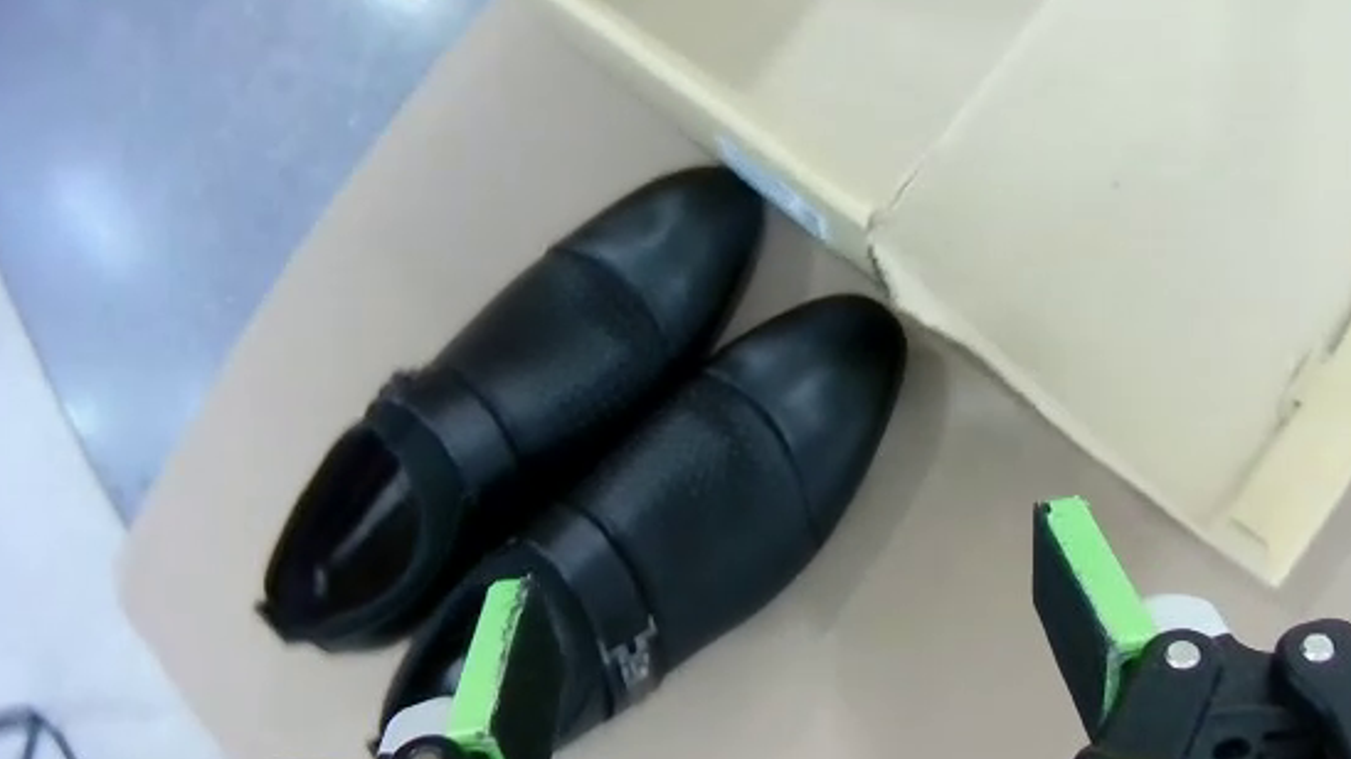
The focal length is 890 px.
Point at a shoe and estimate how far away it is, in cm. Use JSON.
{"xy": [474, 437], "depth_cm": 32.2}
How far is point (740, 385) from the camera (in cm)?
35.1
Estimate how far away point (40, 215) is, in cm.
164.0
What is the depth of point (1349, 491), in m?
0.320
